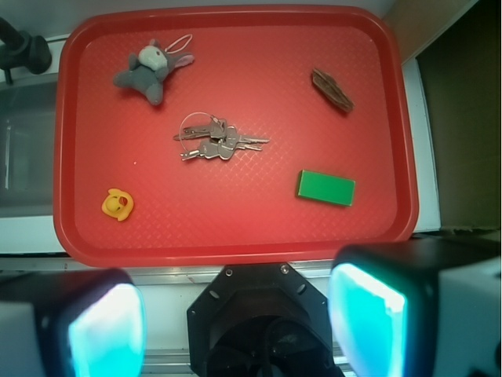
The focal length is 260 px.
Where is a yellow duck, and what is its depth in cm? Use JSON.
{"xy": [118, 205], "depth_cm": 27.9}
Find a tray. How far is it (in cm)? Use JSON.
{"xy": [235, 235], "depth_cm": 29.4}
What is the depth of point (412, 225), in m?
0.291
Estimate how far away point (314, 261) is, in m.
0.291
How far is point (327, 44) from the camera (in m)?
0.315
